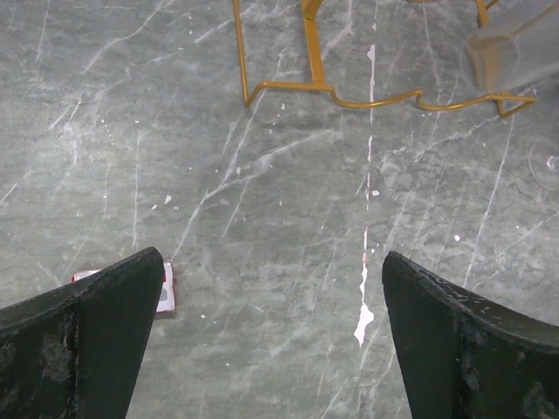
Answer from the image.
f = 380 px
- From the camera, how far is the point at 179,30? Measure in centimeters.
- 35.2 cm
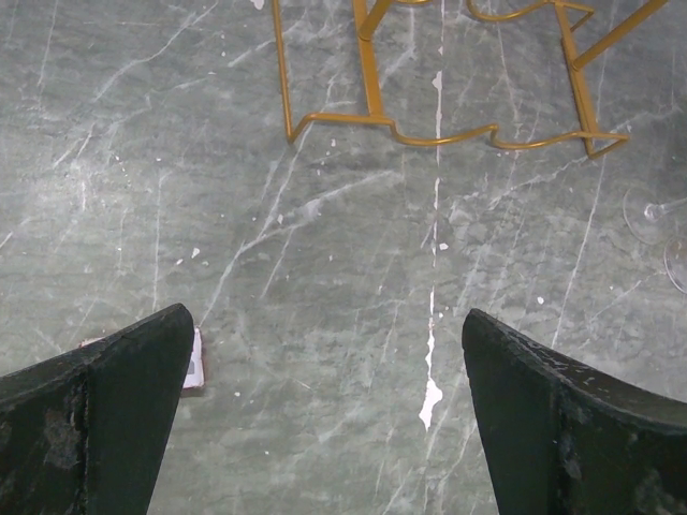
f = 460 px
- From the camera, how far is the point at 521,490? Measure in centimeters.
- 10.0 cm
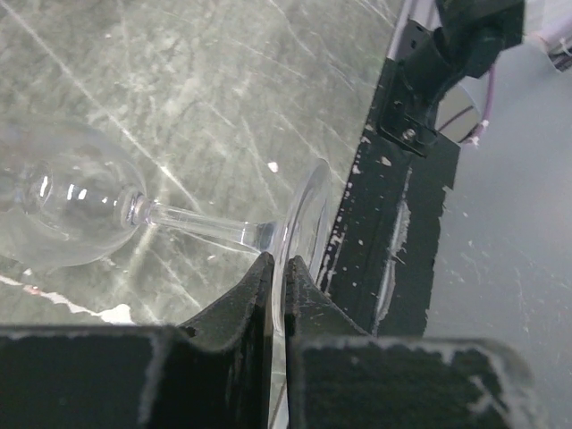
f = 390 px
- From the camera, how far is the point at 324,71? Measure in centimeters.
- 41.8 cm
